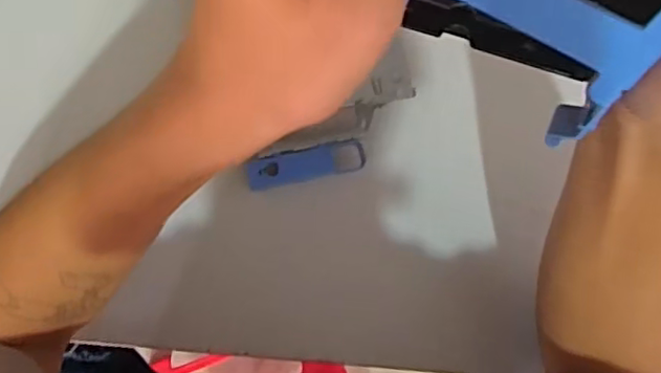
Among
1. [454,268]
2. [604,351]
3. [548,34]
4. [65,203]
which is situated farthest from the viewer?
[454,268]

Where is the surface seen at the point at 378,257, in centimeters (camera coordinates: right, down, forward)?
(3.3, 4.9, 45.7)

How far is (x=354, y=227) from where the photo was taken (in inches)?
17.82

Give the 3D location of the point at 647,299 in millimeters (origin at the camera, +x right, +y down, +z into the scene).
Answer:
(152, 54, 319)

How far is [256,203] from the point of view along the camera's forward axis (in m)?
0.43

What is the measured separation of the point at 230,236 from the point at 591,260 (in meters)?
0.22

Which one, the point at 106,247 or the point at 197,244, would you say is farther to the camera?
the point at 197,244

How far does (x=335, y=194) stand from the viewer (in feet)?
1.47

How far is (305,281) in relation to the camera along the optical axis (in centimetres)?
44.3

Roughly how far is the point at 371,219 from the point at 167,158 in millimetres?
256

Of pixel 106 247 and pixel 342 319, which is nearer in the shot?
pixel 106 247

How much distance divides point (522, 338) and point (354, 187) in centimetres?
15.9

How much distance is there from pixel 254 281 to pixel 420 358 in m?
0.13

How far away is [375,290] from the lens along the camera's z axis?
455mm

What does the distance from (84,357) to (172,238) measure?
0.27 m

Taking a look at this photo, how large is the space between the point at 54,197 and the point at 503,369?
0.33m

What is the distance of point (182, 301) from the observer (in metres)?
0.42

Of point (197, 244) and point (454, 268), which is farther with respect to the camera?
point (454, 268)

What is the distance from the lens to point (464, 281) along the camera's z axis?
0.47 m

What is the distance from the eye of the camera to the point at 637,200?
0.897 ft

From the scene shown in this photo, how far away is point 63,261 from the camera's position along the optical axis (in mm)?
280

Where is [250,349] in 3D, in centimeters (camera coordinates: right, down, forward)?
(-5.3, 10.8, 43.4)

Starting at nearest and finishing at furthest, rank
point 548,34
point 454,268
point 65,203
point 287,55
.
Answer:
point 287,55, point 548,34, point 65,203, point 454,268
